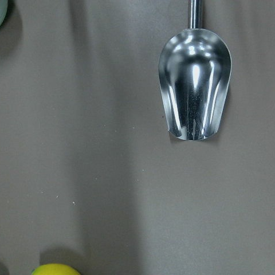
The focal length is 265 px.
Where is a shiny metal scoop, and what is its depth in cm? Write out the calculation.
Position in the image: (195, 92)
Endpoints: (158, 70), (231, 70)
Apparent size = 231 - 158 = 73 px
Real size ~ 9.6 cm
Distance from the camera = focal length * real size / apparent size = 265 * 9.6 / 73 = 34.8 cm
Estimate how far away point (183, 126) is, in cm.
36.8
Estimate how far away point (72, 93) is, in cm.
40.0
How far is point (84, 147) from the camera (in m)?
0.395
